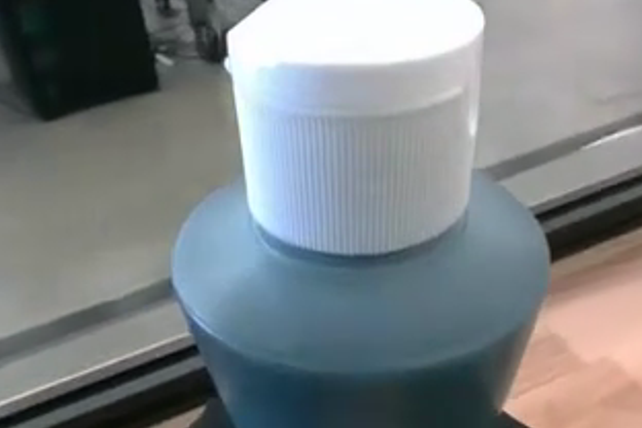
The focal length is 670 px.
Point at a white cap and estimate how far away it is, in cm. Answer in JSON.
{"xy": [354, 52], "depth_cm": 6.1}
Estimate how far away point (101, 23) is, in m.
2.254
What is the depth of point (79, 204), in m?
1.966
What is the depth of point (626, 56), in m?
2.297
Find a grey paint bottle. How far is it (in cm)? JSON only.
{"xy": [363, 264], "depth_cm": 7.2}
